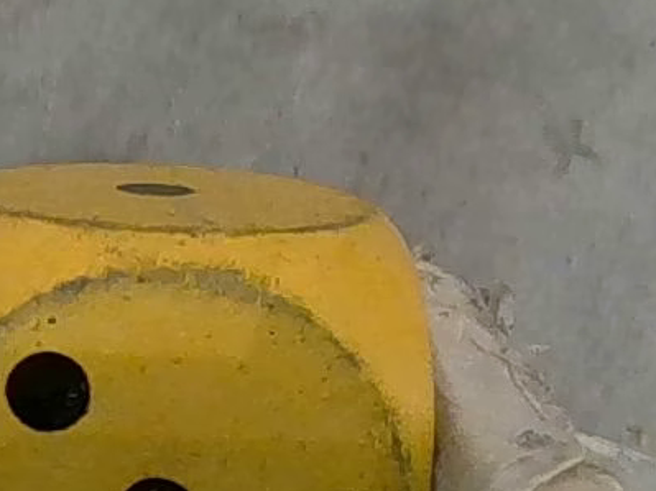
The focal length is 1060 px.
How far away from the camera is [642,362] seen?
65.6 cm

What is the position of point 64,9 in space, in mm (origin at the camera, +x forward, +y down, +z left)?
(602, -136, 149)

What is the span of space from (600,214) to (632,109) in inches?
2.42

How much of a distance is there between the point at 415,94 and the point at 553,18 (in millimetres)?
88

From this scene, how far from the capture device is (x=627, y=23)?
0.669 meters

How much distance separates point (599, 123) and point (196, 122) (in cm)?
22.6

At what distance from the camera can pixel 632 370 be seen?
2.147 ft

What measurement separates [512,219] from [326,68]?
5.30 inches

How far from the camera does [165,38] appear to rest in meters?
0.612

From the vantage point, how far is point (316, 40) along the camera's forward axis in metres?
0.630

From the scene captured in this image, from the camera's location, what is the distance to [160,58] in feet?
2.004

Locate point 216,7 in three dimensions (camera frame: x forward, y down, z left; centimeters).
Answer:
(62.0, -13.5, 6.6)

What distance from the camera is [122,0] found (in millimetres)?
609

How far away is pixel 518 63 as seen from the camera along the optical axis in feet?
2.145
